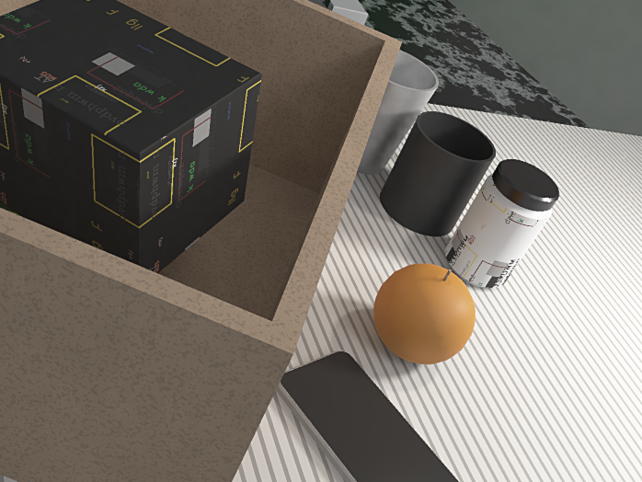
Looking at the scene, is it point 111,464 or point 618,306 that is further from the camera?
point 618,306

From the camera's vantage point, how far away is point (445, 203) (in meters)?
0.722

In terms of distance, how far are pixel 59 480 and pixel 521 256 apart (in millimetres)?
445

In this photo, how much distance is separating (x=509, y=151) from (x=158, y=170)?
0.671 meters

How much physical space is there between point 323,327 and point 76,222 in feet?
0.767

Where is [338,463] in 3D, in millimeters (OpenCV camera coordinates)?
(11, 145, 491)

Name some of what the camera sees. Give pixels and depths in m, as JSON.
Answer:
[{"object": "box", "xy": [107, 124], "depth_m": 0.371}, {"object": "jar", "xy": [501, 223], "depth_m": 0.661}, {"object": "mug", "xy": [436, 174], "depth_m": 0.704}, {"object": "phone", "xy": [370, 440], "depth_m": 0.513}]

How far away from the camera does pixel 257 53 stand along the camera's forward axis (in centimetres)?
66.4

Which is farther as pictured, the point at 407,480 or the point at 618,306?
the point at 618,306

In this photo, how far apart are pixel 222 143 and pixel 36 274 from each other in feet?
0.462

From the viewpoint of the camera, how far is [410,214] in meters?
0.735

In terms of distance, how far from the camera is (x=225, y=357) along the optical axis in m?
0.330

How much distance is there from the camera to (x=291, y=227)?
0.674 meters

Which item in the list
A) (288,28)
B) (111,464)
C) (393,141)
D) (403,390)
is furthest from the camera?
(393,141)

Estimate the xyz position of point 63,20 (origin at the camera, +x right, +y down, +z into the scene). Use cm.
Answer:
(-14.7, -12.6, 43.0)

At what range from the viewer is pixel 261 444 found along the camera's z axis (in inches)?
19.28

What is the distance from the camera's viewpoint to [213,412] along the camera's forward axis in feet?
1.154

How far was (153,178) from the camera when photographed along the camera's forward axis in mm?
382
